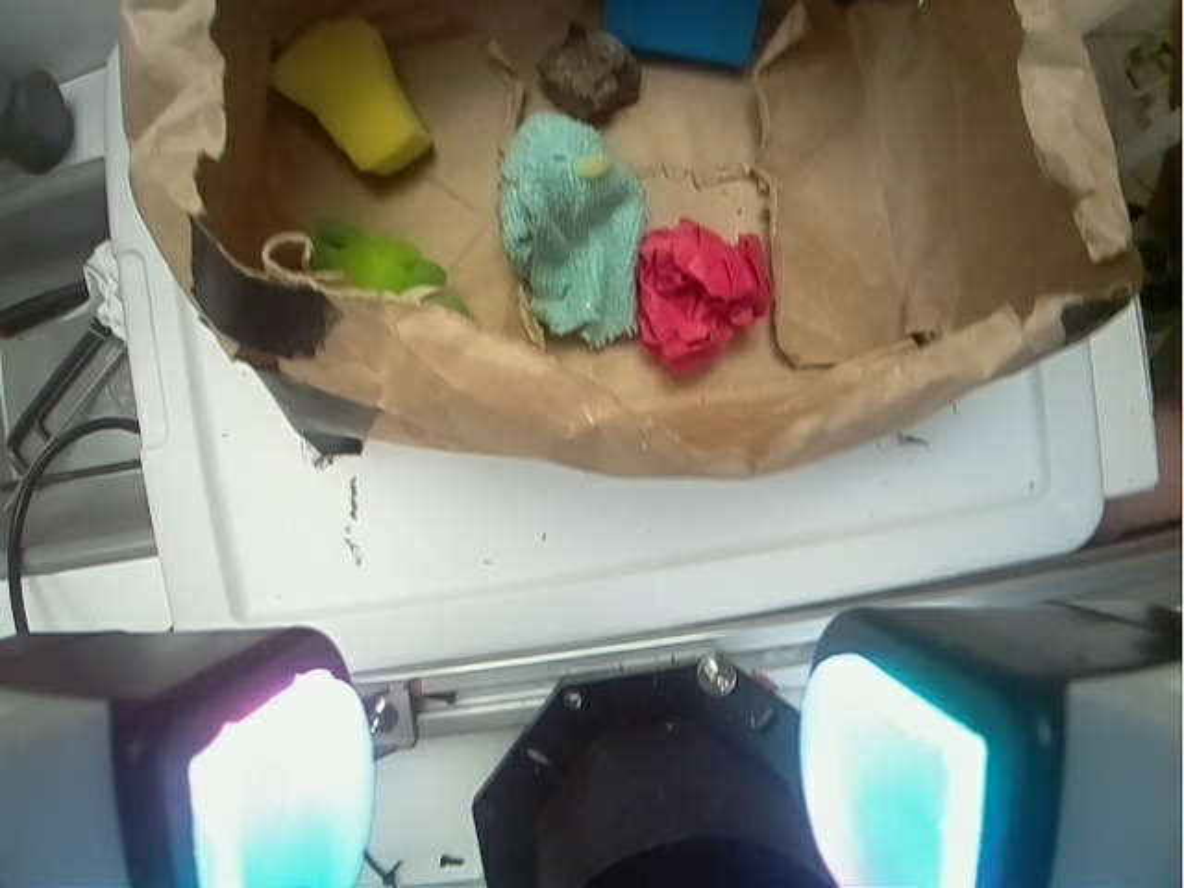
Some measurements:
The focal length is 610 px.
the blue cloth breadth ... 5.3 cm
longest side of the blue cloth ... 7.6 cm
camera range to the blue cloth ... 21.8 cm
